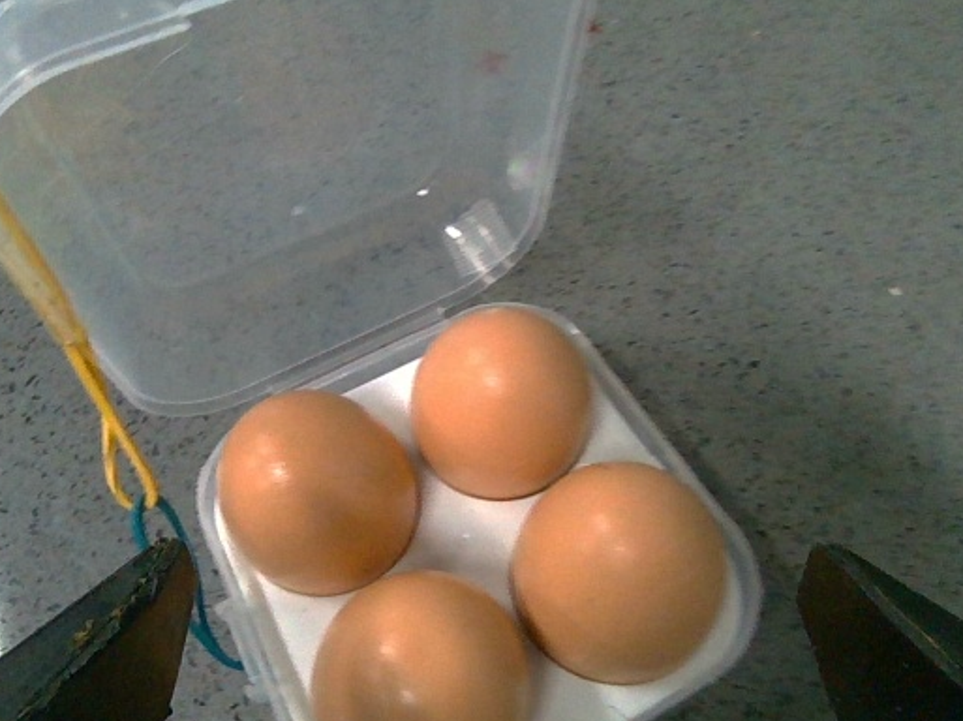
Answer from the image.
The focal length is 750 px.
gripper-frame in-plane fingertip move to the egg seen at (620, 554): 0.027 meters to the right, 0.021 meters down
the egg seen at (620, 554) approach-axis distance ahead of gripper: 0.026 meters
